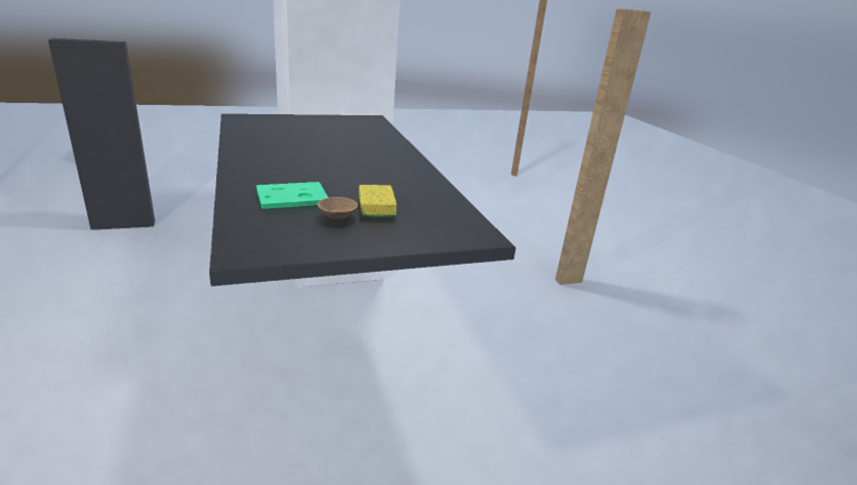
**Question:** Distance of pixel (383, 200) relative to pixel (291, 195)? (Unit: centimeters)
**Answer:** 21 cm

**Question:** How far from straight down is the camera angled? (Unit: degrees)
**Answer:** 64°

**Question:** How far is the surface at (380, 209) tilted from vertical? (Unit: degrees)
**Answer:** 2°

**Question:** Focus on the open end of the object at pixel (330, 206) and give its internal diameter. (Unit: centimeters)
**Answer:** 7 cm

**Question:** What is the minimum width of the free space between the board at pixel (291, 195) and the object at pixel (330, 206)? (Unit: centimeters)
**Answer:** 3 cm

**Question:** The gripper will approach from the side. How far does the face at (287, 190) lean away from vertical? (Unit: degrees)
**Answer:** 90°

